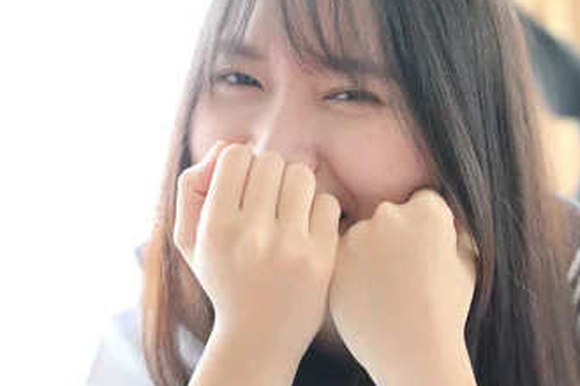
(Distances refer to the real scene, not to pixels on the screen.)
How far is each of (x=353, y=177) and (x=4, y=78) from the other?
37cm

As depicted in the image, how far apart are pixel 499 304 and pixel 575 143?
2.06ft

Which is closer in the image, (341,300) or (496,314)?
(341,300)

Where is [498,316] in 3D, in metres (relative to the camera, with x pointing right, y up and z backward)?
(0.17, -0.10, -0.75)

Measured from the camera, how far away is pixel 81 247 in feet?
2.96

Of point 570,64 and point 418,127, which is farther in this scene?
point 570,64

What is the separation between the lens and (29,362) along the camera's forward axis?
0.81 meters

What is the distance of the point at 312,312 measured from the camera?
61 cm

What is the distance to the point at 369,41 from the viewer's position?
65 cm

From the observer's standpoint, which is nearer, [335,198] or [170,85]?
[335,198]

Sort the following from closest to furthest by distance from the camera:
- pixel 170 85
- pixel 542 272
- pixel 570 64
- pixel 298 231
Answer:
pixel 298 231, pixel 542 272, pixel 170 85, pixel 570 64

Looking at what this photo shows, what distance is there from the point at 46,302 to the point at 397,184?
0.36 meters

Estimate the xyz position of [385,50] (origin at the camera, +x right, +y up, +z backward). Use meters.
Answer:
(0.07, 0.10, -0.65)

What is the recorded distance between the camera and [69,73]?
0.89 metres

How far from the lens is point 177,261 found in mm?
781

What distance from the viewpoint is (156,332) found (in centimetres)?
78

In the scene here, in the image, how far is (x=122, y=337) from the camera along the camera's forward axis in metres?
0.81

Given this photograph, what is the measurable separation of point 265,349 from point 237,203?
0.10 metres

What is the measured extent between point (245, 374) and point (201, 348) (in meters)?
0.20

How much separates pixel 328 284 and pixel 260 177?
0.09 meters

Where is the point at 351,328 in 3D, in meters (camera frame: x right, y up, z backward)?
(0.04, -0.09, -0.62)

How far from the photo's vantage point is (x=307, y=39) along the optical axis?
0.64 m

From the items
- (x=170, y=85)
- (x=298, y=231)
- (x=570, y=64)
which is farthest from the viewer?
(x=570, y=64)
